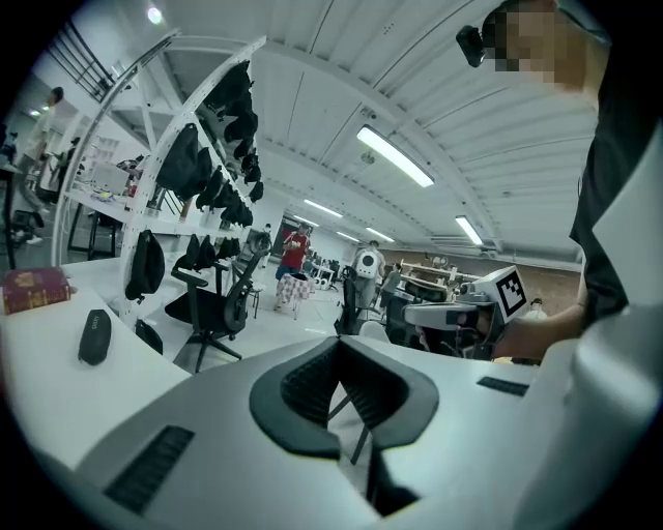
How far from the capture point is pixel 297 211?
481.3 cm

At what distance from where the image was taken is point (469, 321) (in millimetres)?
155

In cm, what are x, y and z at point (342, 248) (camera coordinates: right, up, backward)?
(27.7, 39.6, -481.0)

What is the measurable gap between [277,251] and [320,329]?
3469 millimetres

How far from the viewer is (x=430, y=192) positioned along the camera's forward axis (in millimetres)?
2524

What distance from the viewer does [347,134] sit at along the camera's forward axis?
1.938 meters

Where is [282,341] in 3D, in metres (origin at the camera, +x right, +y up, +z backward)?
(-0.615, -0.959, -1.712)

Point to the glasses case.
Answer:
(93, 336)

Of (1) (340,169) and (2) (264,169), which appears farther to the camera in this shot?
(2) (264,169)

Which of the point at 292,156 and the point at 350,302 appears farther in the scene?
the point at 292,156

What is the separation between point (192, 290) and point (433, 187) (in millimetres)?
3444

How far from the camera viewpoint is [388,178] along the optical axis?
2694 mm

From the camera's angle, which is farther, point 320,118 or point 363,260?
point 363,260

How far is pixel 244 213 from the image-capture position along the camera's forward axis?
1540mm

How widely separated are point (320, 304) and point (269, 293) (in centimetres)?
118.8

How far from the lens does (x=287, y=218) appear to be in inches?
199.82

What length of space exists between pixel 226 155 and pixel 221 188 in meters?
0.604

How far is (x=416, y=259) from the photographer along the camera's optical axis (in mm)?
4395
